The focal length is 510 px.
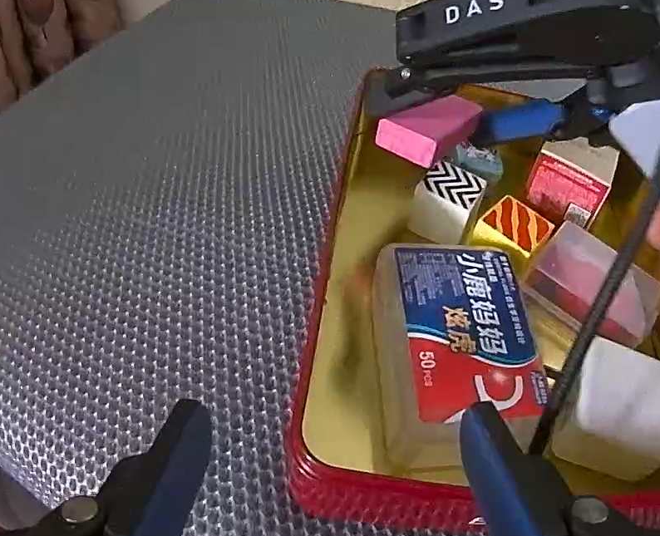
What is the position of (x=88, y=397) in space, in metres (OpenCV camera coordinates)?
(-0.108, 0.058, 0.207)

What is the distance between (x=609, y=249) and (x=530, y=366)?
0.353 feet

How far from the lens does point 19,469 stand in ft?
0.643

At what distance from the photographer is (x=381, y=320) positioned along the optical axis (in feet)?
0.695

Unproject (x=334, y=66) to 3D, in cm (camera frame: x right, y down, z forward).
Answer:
(0.3, -16.1, 38.9)

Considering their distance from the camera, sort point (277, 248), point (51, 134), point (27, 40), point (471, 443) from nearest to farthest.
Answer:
point (471, 443)
point (277, 248)
point (51, 134)
point (27, 40)

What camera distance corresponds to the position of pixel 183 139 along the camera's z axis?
32.3 centimetres

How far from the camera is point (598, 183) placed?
0.845 feet

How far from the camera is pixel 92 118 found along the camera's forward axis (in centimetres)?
33.9

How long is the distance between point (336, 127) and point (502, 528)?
0.292 m

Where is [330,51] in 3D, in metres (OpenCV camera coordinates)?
(0.000, -0.180, 0.402)

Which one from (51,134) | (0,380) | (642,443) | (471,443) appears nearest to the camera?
(471,443)

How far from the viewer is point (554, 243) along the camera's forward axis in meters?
0.249

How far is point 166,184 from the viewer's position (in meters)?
0.295

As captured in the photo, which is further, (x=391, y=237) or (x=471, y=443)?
(x=391, y=237)

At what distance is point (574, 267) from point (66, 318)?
258 mm

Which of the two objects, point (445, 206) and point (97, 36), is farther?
point (97, 36)

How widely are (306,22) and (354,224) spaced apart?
10.67 inches

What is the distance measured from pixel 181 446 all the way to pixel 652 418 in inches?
7.24

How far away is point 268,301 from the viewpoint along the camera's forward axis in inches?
9.71

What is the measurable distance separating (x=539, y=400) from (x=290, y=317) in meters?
0.119

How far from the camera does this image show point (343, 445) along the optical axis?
7.65 inches

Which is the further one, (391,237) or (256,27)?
(256,27)
